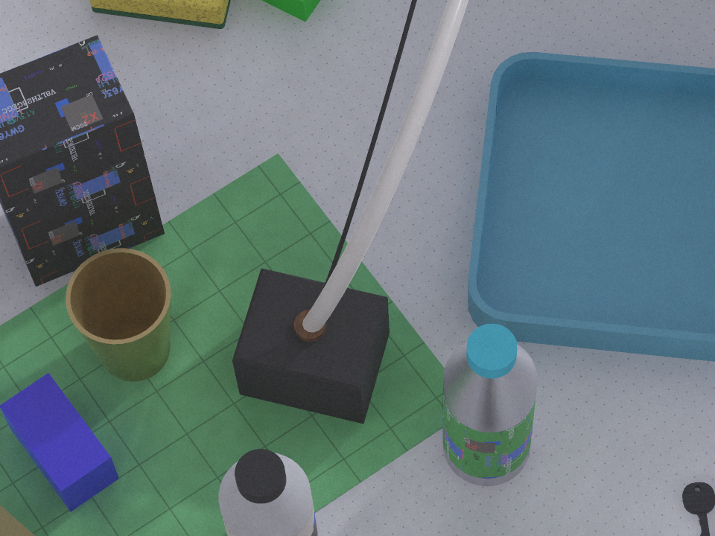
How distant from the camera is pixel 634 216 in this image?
4.999ft

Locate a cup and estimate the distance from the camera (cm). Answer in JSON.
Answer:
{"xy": [122, 311], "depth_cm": 149.0}

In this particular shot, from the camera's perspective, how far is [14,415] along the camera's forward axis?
4.707 feet

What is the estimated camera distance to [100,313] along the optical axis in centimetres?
147.4

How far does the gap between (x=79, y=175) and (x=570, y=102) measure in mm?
366

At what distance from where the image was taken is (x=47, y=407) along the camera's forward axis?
1.436 meters

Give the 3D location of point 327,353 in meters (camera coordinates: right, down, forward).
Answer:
(-0.019, 0.055, 1.421)

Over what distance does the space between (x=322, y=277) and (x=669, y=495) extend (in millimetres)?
278

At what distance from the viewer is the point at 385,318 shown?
1452 mm

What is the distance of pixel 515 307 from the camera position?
4.914ft

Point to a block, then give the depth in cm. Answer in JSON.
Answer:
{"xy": [59, 442], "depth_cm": 142.5}

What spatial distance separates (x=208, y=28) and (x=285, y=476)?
1.375ft

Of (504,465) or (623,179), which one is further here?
(623,179)

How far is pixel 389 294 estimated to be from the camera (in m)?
1.508

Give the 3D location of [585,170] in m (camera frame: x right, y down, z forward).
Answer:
(0.159, -0.068, 1.540)

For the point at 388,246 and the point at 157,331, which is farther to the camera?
the point at 388,246

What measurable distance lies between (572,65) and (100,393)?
399 mm

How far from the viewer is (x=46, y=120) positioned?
4.516ft
